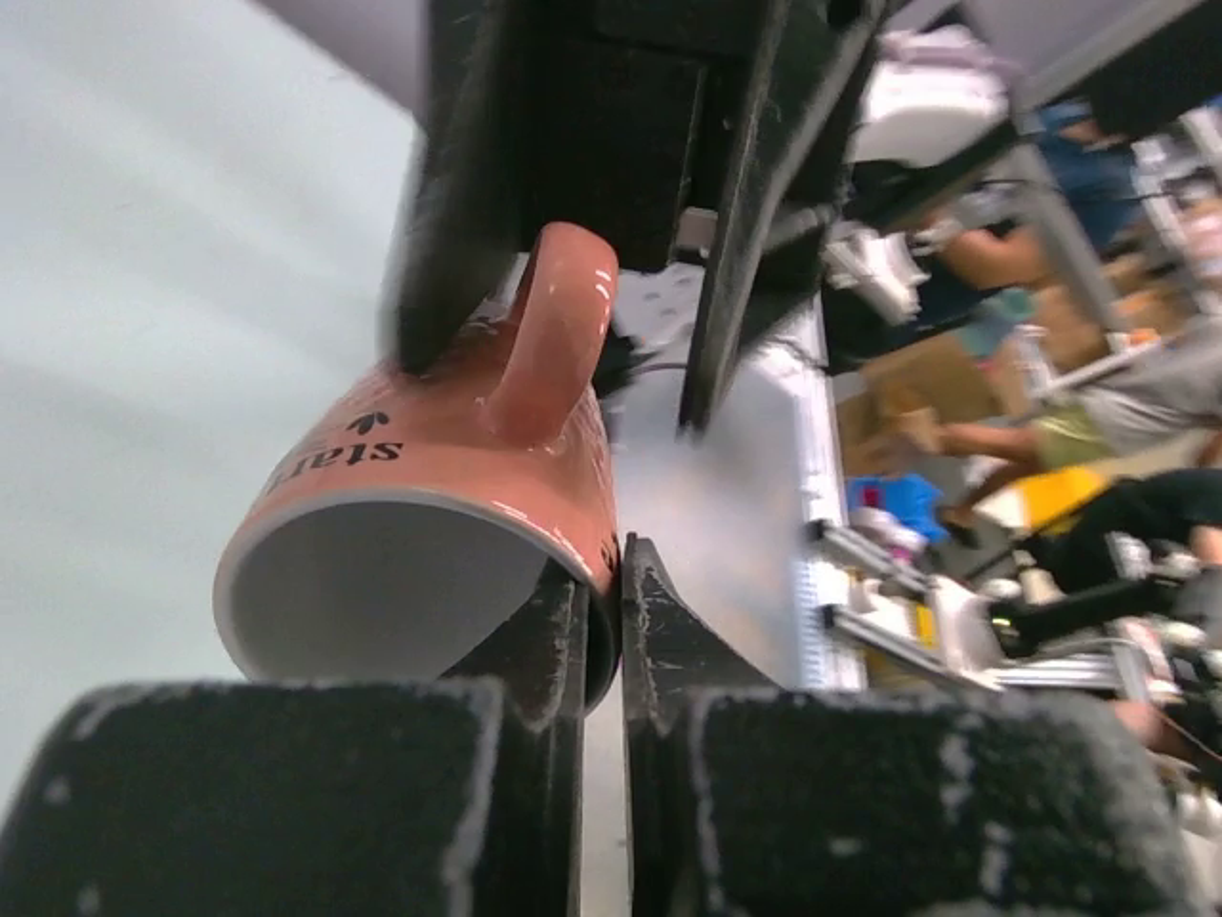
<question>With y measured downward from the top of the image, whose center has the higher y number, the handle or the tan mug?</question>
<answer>The tan mug.</answer>
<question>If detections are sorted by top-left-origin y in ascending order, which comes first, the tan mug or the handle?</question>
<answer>The handle.</answer>
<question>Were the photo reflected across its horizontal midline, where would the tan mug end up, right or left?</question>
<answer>Left.</answer>
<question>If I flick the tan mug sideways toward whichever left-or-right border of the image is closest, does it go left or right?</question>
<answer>Left.</answer>
